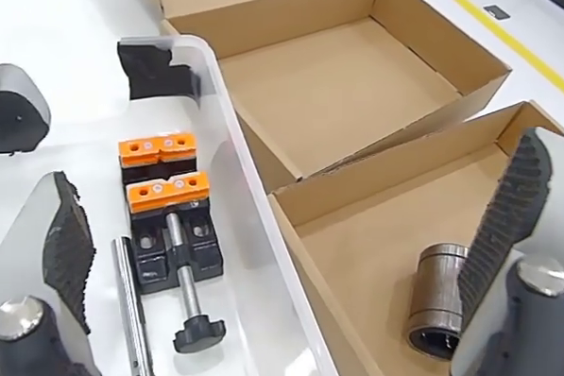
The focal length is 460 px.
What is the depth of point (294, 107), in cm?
48.0
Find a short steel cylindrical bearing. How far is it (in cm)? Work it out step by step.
Pixel: (436, 298)
Edges: (428, 355), (447, 243)
Size in the image = √((447 − 428)² + (355 − 243)²) = 114 px
Real size ≈ 8.4 cm
Distance = focal length × real size / size in the image = 460 × 8.4 / 114 = 33.9 cm
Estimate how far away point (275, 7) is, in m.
0.51
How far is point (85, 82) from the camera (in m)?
0.44
